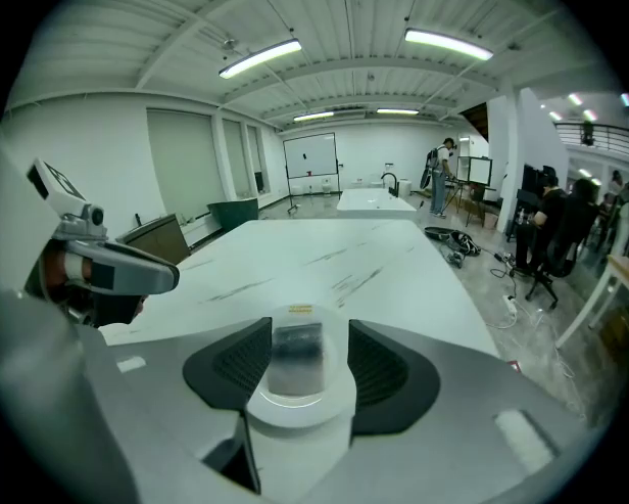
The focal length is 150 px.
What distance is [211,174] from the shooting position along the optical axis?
9.297 ft

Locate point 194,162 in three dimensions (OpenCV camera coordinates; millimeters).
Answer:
(-2426, -1795, 2353)

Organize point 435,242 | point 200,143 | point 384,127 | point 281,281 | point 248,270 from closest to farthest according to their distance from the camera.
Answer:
point 281,281
point 248,270
point 435,242
point 200,143
point 384,127

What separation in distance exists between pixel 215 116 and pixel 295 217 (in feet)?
9.990

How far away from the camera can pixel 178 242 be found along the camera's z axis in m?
1.766

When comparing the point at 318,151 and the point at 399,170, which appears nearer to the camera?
the point at 318,151

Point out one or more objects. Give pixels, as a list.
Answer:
- grey block (293, 358)
- plate (299, 402)

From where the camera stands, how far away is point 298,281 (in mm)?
300

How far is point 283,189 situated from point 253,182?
4.974ft

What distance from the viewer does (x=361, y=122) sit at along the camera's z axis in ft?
13.034

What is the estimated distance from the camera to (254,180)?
13.429 feet

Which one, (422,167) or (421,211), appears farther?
(422,167)

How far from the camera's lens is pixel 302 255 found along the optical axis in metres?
0.385

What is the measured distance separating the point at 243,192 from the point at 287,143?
71.56 inches

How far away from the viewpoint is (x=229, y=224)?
285.4 centimetres

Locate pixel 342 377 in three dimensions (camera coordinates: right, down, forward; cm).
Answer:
(3.2, 14.2, 14.6)

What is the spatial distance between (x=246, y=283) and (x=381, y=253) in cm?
31.5

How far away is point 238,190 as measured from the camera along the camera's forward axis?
3.715 metres
